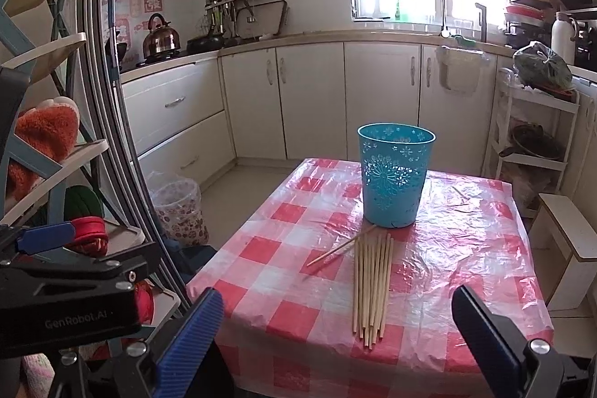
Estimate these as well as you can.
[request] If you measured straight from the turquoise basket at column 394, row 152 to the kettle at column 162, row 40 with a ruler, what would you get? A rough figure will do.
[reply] 156 centimeters
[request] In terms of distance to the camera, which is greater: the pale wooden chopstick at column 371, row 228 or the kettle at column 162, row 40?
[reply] the kettle
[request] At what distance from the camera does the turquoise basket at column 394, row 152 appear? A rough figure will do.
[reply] 40 centimeters
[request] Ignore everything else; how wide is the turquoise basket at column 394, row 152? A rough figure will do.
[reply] 10 centimeters
